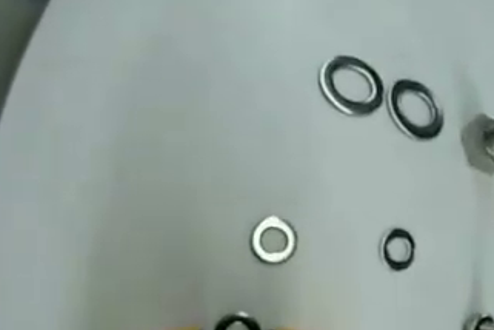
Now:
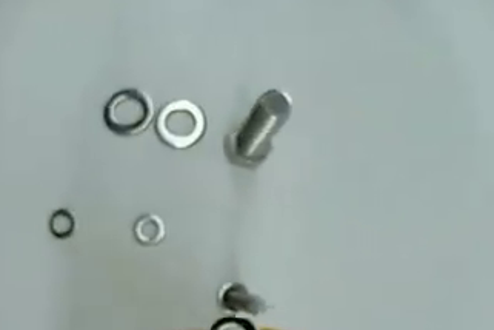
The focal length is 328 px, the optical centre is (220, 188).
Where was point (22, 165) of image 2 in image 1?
[192, 147]
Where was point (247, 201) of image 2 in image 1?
[487, 212]
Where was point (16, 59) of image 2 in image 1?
[163, 4]
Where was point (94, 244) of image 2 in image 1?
[321, 272]
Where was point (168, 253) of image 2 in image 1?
[416, 282]
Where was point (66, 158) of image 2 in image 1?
[270, 140]
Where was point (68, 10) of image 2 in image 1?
out of view
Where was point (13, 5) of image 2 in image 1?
out of view
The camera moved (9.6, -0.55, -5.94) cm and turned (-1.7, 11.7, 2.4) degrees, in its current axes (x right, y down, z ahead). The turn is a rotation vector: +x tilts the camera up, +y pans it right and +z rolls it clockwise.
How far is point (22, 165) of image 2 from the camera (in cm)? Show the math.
Match in image 1: (192, 147)
Lens distortion: too large to triangulate
Depth by eye: about 19.8 cm
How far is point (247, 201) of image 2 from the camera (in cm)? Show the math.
Match in image 1: (487, 212)
Lens distortion: too large to triangulate
Depth by eye: about 21.8 cm
